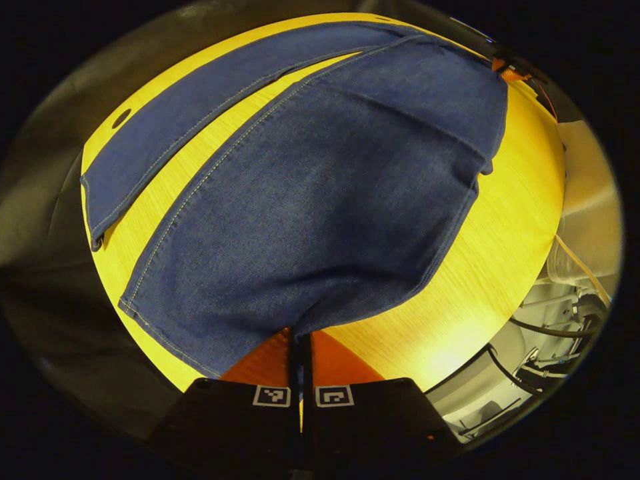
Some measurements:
**What is the distance between the camera and the point at <153, 265>?
A: 8 cm
B: 23 cm
C: 13 cm
D: 39 cm**
C

**distance from camera to the point at <361, 231>?
A: 13 cm
B: 7 cm**
A

**Which one is closer to the lens, the point at <337, 371> or the point at <275, 328>, in this image?
A: the point at <337, 371>
B: the point at <275, 328>**
A

**Find the distance between the point at <404, 308> and the camera.
A: 12 cm
B: 7 cm**
A

